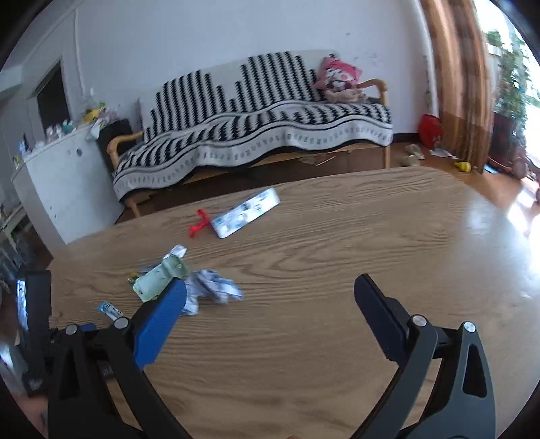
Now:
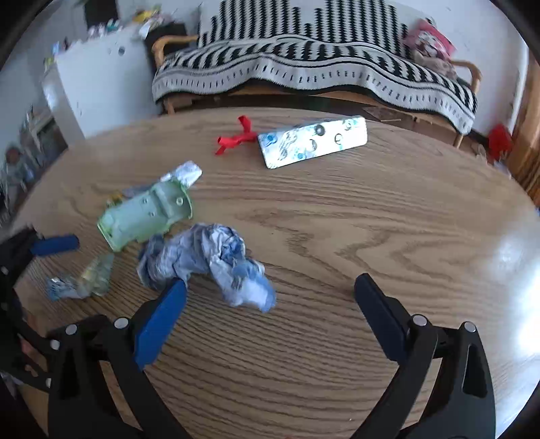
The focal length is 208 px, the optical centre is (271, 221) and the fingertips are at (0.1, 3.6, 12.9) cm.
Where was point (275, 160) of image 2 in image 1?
[225, 232]
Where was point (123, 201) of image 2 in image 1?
[139, 276]
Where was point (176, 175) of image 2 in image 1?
[172, 253]
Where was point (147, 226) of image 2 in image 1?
[162, 285]
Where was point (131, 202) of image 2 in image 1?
[148, 274]
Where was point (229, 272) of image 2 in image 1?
[216, 283]
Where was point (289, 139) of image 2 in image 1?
[229, 218]
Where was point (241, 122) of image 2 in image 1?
[199, 214]
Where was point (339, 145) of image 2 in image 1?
[260, 211]
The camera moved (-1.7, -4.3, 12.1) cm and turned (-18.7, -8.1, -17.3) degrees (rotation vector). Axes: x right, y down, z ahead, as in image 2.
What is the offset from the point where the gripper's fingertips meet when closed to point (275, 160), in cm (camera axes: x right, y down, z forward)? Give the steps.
In image 1: (225, 232)
Lens distortion: too large to triangulate
Estimated depth: about 18.2 cm
Right of the camera: about 0.4 cm
Down from the camera: about -5.5 cm
From the fingertips = (right, down, depth) - fingertips = (0.4, -5.5, 18.2) - (0.1, 3.6, 12.9) = (0.3, -9.1, 5.3) cm
Would the fingertips close on that exact spot? no
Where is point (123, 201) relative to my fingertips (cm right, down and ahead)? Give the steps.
In image 1: (139, 276)
Lens distortion: too large to triangulate
Estimated depth: about 16.6 cm
Right of the camera: about -14.6 cm
Down from the camera: about -2.0 cm
From the fingertips = (right, down, depth) - fingertips = (-14.6, -2.0, 16.6) - (0.1, 3.6, 12.9) = (-14.7, -5.6, 3.7) cm
Would the fingertips close on that exact spot? no
